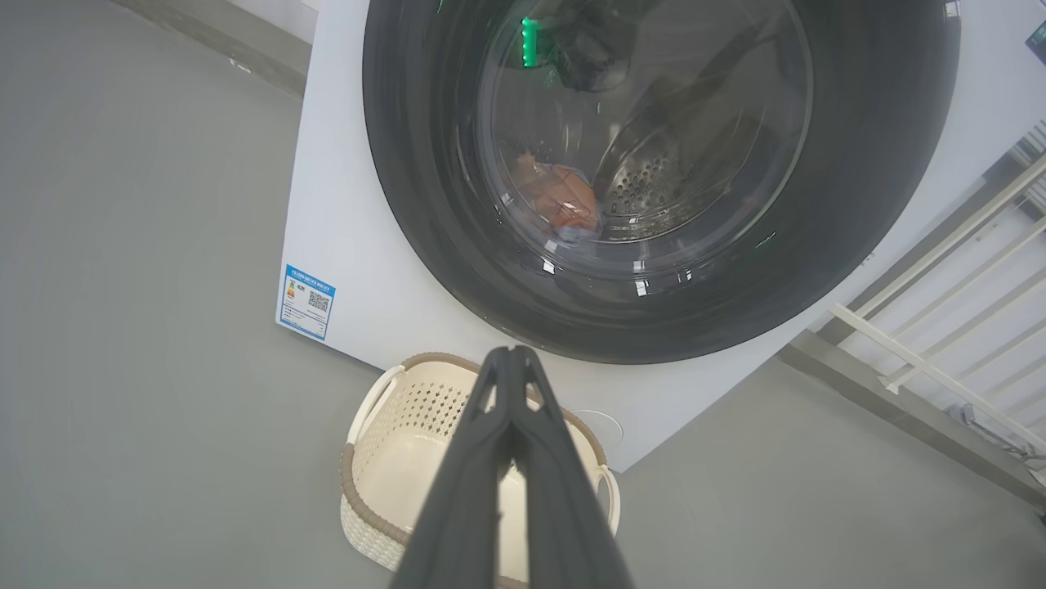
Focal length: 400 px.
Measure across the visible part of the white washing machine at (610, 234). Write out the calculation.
True span ~ 69.2 cm
Opposite edges: (285, 234), (922, 234)
Span in the image = 922 - 285 = 637 px
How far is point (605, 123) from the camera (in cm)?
43.8
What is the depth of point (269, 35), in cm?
106.4
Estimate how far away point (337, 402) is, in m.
0.549
